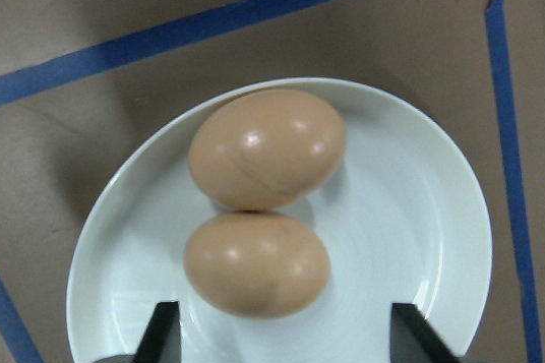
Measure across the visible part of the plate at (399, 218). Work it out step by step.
Real span ≈ 18.1 cm
Edge pixels: (76, 246), (490, 246)
Span in pixels = 490 − 76 = 414 px
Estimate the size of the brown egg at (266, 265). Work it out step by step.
Real span ≈ 5.7 cm
Edge pixels: (184, 265), (329, 265)
Span in pixels = 329 − 184 = 145 px
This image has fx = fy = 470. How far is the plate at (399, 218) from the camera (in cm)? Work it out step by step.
Distance from the camera = focal length × real span / span in pixels = 470 × 18.1 / 414 = 20.5 cm
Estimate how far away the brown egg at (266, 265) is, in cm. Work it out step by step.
Distance from the camera = focal length × real span / span in pixels = 470 × 5.7 / 145 = 18.5 cm
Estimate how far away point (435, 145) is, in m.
0.202
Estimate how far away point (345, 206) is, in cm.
21.1
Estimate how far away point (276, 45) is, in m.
0.191
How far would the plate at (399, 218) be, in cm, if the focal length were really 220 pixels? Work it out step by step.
Distance from the camera = focal length × real span / span in pixels = 220 × 18.1 / 414 = 9.6 cm
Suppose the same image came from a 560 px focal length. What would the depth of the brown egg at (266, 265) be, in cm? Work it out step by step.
Distance from the camera = focal length × real span / span in pixels = 560 × 5.7 / 145 = 22.0 cm
